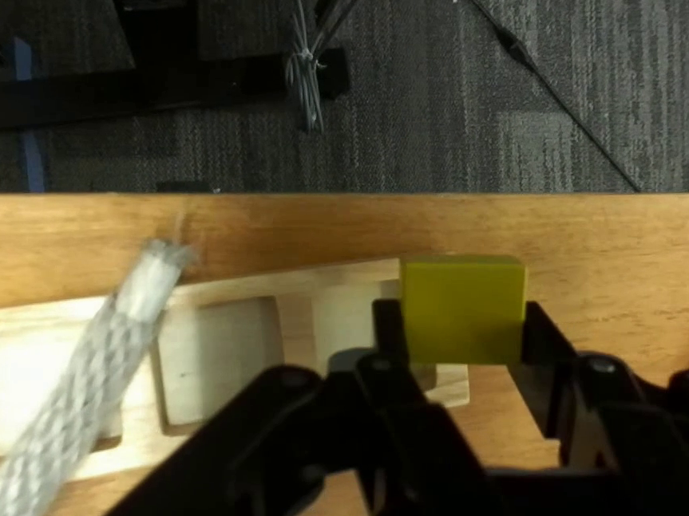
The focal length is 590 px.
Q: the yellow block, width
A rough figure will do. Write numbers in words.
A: Three centimetres
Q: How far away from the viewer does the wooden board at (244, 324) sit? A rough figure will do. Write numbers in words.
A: Nineteen centimetres
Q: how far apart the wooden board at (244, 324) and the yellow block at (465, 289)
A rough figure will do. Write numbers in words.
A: Eight centimetres
